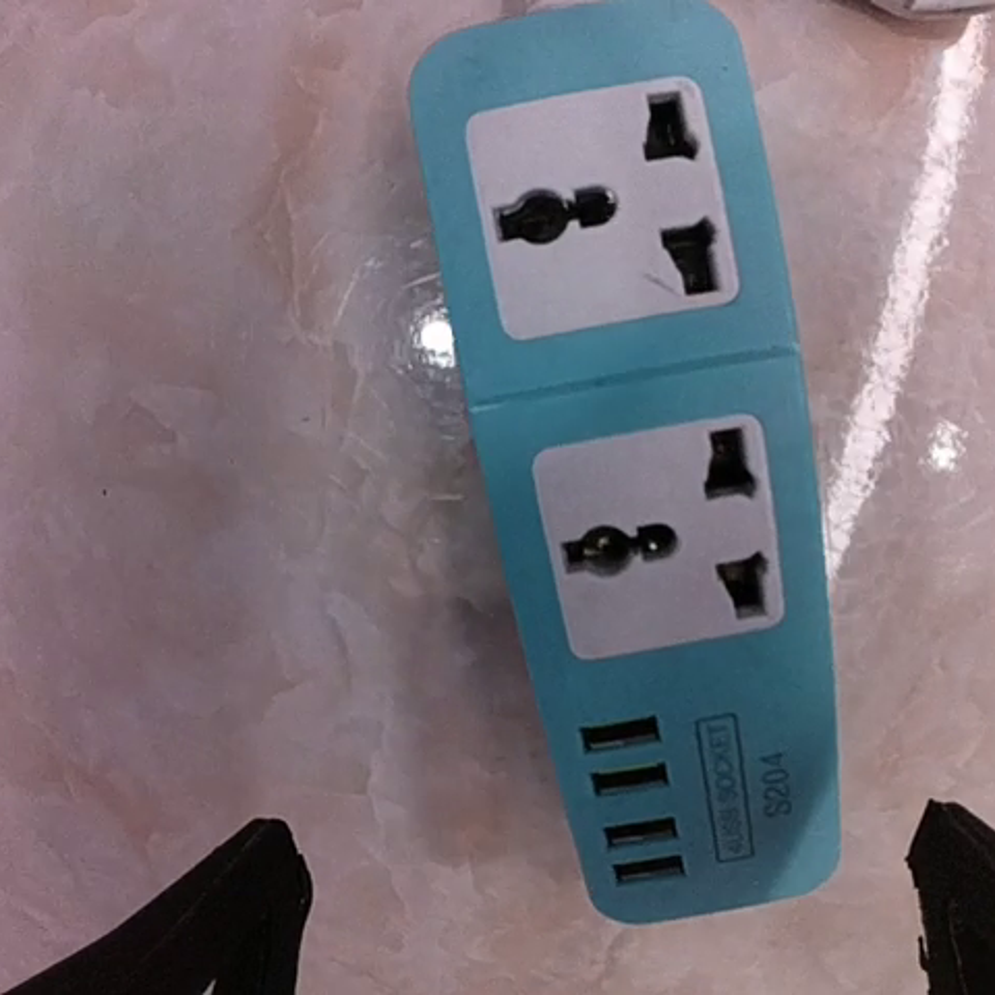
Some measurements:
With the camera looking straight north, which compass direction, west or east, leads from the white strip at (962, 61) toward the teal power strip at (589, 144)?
West.

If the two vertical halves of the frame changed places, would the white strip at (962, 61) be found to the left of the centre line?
Yes.

